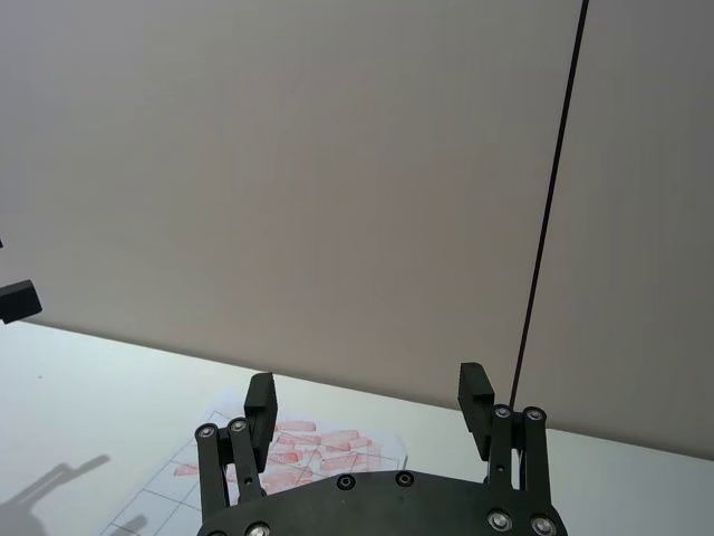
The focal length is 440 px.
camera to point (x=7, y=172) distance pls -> 57.4 cm
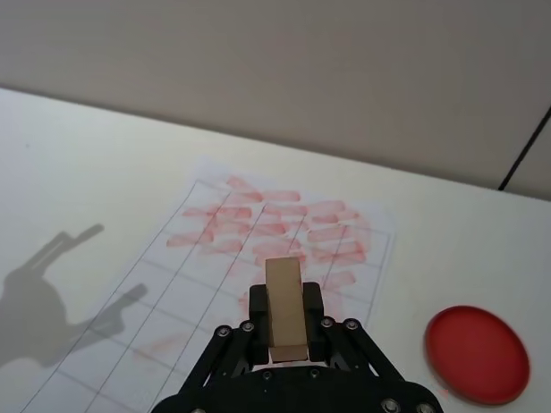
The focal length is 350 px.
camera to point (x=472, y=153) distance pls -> 34.0 cm
